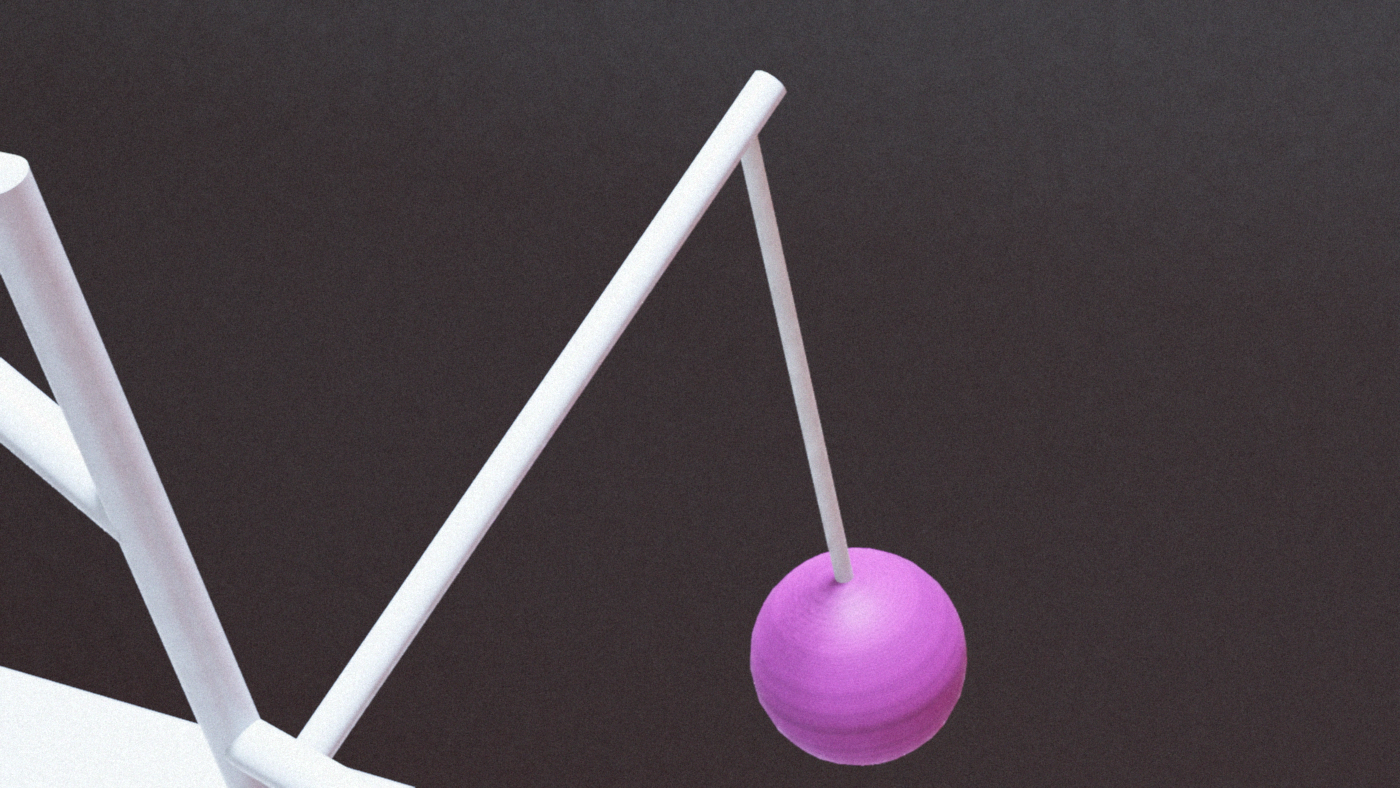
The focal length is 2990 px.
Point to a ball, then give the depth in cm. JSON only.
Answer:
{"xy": [858, 658], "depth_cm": 57.0}

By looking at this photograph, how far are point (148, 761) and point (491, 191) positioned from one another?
0.936 feet

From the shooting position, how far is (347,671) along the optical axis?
0.479 metres

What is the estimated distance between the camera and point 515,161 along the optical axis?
1.082m

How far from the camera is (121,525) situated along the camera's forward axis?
42.8 centimetres

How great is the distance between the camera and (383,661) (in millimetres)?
479

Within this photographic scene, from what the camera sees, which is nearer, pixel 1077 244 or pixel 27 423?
pixel 27 423

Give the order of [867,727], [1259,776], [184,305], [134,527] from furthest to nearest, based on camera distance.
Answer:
[184,305] → [1259,776] → [867,727] → [134,527]

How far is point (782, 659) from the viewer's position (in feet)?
1.892

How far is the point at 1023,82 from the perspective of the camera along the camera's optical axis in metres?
0.941

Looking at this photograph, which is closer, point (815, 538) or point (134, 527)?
point (134, 527)

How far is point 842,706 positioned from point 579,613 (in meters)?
0.689

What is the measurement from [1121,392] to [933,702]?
17.74 inches

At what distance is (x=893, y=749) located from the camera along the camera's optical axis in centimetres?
58.0

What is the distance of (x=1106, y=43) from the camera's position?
0.914 m

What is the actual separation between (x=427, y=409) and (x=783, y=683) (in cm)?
64.7

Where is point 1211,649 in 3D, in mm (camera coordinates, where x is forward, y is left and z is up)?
(1079, -185, -92)

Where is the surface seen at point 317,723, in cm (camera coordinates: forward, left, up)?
(47.6, 6.1, -5.3)
